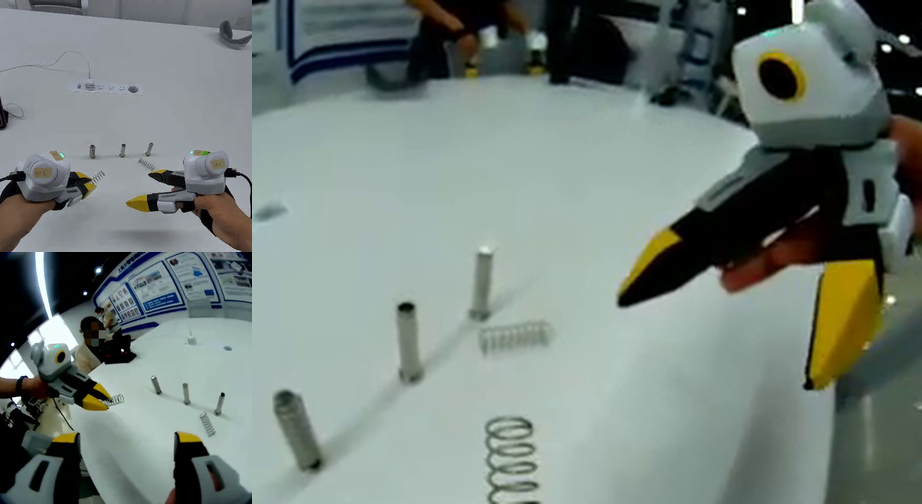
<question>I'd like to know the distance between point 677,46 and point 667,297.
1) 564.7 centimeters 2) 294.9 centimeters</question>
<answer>2) 294.9 centimeters</answer>
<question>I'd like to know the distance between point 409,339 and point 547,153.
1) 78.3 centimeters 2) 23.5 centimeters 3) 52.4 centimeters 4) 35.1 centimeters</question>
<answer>3) 52.4 centimeters</answer>
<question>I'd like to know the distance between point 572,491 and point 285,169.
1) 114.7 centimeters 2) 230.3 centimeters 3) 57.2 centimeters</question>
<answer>3) 57.2 centimeters</answer>
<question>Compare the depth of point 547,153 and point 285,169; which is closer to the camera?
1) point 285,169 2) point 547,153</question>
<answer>1) point 285,169</answer>
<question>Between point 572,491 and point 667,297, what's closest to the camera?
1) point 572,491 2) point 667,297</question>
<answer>1) point 572,491</answer>
